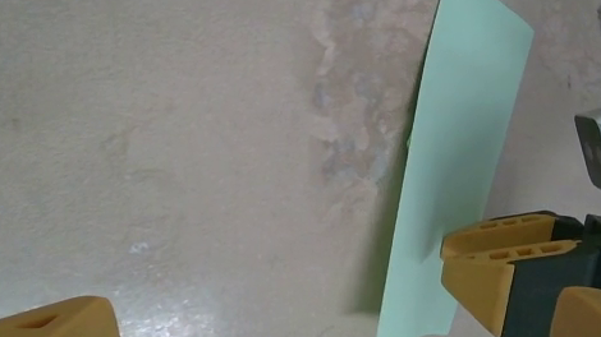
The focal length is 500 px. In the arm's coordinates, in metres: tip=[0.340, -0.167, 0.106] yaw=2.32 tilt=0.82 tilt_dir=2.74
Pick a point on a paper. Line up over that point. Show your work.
Paper: at (480, 38)
Spot straight below the gripper: (133, 206)
Error right in the picture ~ 0.200 m
Error up in the picture ~ 0.057 m
Picture right, in the arm's axes = (cos(yaw), sin(yaw)) = (cos(2.32), sin(2.32)) = (-0.681, 0.732)
Picture up, in the arm's axes = (-sin(yaw), cos(yaw)) = (-0.732, -0.681)
Move = error right * picture right + error up * picture up = 0.200 * (-0.681, 0.732) + 0.057 * (-0.732, -0.681) = (-0.178, 0.108) m
New position = tip + move = (0.340, -0.167) + (-0.178, 0.108) = (0.162, -0.059) m
Length of the move = sqrt((-0.178)**2 + 0.108**2) = 0.208 m
Already lined up (within 0.02 m)? 0.208 >= 0.02, so no
